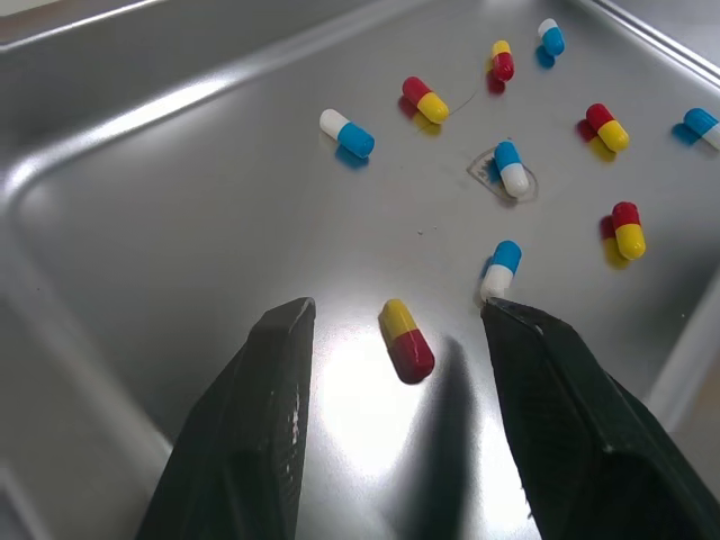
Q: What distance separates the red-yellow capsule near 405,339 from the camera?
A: 0.110 meters.
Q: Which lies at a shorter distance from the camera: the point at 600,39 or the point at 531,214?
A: The point at 531,214.
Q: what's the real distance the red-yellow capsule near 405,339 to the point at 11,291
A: 0.093 meters.
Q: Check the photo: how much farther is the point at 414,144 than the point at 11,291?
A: 0.047 meters.
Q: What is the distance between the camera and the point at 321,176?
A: 0.135 meters.
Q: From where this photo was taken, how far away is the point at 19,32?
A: 0.111 meters.
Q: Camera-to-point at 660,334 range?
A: 0.126 meters.
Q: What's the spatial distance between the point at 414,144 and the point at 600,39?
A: 0.121 meters.
